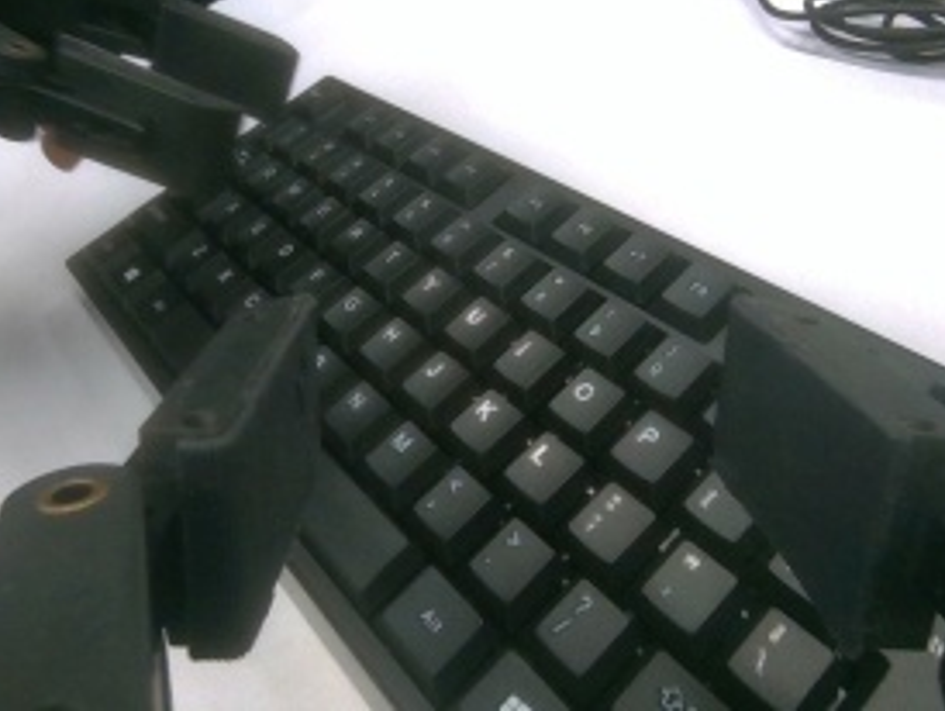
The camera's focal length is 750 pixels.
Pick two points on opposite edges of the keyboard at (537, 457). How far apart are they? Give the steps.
Real size ≈ 12.8 cm
Endpoints: (326, 616), (767, 285)
Size in pixels = √((767 - 326)² + (616 - 285)²) = 551 px
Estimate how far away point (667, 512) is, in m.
0.154
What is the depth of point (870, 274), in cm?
20.2
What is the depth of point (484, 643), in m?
0.145
